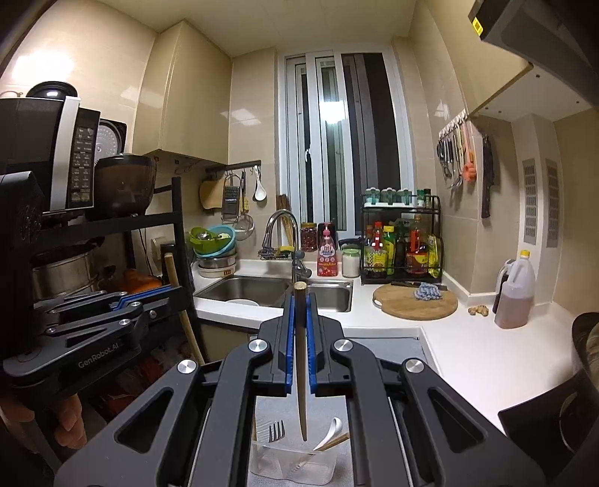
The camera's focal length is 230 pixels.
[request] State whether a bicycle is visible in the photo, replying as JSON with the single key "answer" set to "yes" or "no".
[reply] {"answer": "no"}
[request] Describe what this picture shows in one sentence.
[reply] A black gripper with blue-edged fingers reaches into a small kitchen with a sink beneath a window, a white countertop, bottles on a black rack and utensils hanging on the walls.
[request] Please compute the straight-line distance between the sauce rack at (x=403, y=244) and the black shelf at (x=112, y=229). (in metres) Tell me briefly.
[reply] Roughly 1.151 m in a straight line.
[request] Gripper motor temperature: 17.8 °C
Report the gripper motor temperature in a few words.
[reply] 17.8 °C
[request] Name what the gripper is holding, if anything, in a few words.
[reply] A thin wooden utensil
